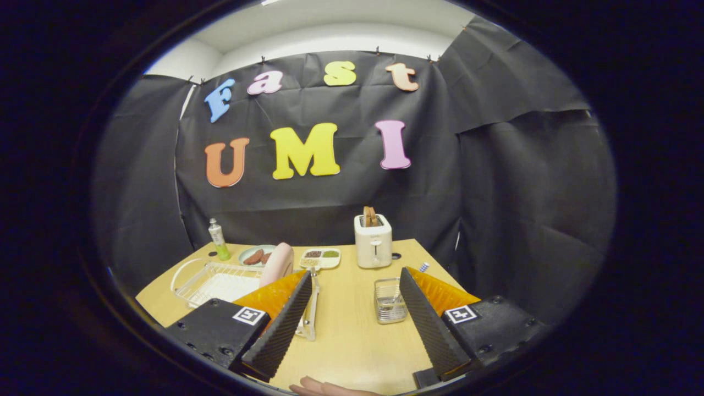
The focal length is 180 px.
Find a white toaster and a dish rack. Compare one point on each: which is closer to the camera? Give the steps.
White toaster: at (372, 237), depth ≈ 55.7 cm
Dish rack: at (226, 281), depth ≈ 41.9 cm
Comparison: 41.9 < 55.7
Closer: dish rack
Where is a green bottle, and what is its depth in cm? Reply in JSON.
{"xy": [216, 230], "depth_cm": 55.4}
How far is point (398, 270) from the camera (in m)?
0.547
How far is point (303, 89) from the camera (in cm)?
75.6
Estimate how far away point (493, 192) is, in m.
0.622
